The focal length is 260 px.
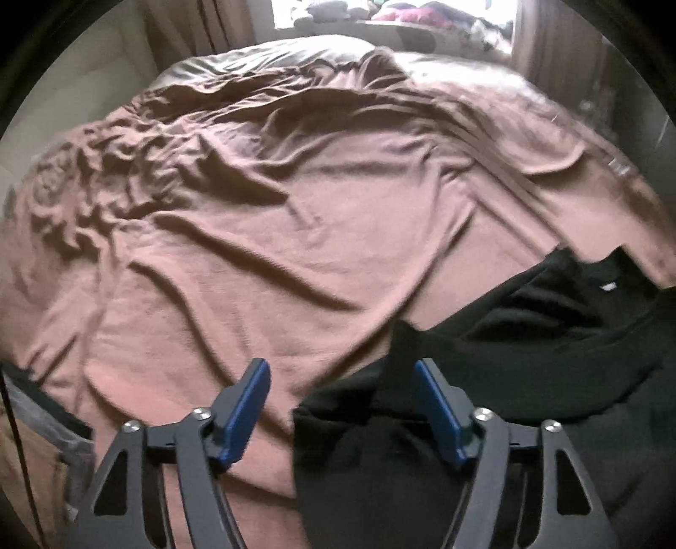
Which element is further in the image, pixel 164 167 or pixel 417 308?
pixel 164 167

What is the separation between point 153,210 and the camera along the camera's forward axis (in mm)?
266

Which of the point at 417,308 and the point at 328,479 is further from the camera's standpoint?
the point at 417,308

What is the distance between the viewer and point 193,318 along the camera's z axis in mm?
170

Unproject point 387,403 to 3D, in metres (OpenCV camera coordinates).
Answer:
(0.024, 0.057, 0.122)

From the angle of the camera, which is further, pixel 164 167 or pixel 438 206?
pixel 164 167

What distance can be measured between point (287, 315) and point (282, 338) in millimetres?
17

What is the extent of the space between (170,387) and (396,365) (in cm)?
15.4

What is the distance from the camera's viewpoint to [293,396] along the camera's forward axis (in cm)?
14.4

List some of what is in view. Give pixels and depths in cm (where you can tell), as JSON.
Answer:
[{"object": "black garment", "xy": [528, 338], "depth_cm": 14.3}, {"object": "small white label", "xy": [609, 287]}, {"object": "brown bedsheet", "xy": [275, 254], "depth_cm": 20.1}]

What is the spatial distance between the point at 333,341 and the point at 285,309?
0.043 meters

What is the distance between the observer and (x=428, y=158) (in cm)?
27.2

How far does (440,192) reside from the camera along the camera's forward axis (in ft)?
0.805

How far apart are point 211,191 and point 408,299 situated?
251mm

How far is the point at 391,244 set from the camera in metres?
0.209

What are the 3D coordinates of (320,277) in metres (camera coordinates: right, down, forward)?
(-0.014, -0.011, 0.190)

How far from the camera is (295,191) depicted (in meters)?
0.251

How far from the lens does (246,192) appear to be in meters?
0.253
